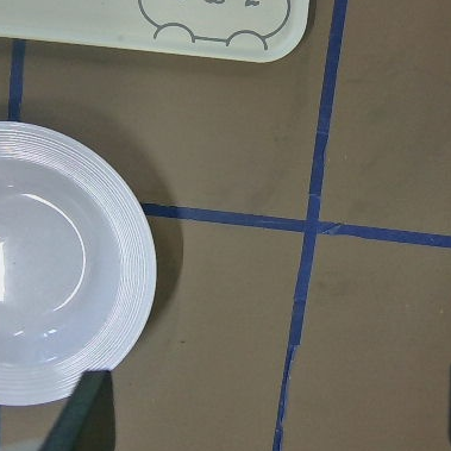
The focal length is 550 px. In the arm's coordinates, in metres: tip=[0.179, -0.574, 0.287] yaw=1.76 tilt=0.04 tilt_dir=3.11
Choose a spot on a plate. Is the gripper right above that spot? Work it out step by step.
Plate: at (7, 262)
Going straight down, the gripper lands at: (250, 224)
Error right in the picture: about -0.196 m
Error up in the picture: about -0.025 m
Picture right, in the arm's axes = (cos(yaw), sin(yaw)) = (cos(1.76), sin(1.76)) = (-0.188, 0.982)
Picture up, in the arm's axes = (-sin(yaw), cos(yaw)) = (-0.982, -0.188)
Move = error right * picture right + error up * picture up = -0.196 * (-0.188, 0.982) + (-0.025) * (-0.982, -0.188) = (0.061, -0.188) m
Goal = tip + move = (0.179, -0.574) + (0.061, -0.188) = (0.240, -0.762) m
Length of the move = sqrt(0.061^2 + (-0.188)^2) = 0.198 m
Lined up (within 0.02 m)? 0.198 >= 0.02, so no
